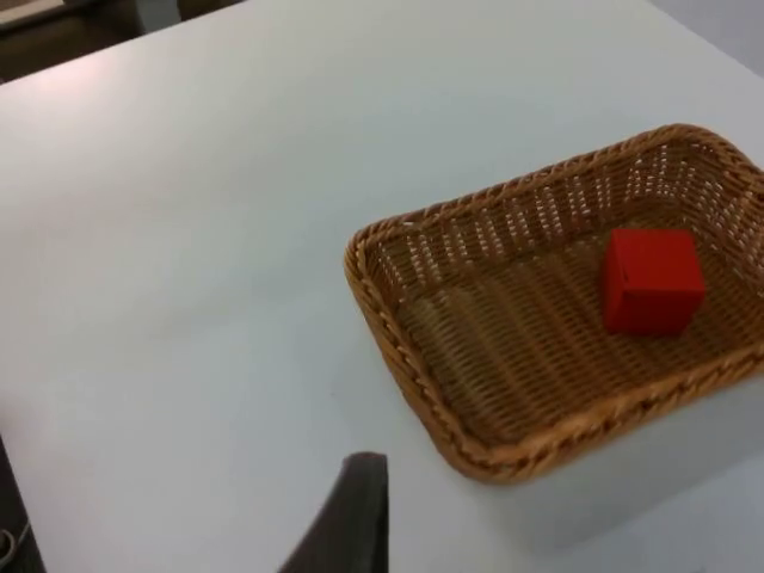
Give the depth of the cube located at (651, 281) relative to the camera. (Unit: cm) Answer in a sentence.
The distance between the lens and the cube located at (651, 281) is 44.2 cm.
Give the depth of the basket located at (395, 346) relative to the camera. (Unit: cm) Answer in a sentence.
The distance between the lens and the basket located at (395, 346) is 42.6 cm.
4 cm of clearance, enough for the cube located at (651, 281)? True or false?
false
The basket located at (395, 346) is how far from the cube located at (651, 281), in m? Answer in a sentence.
The distance separating the cube located at (651, 281) and the basket located at (395, 346) is roughly 0.160 m.
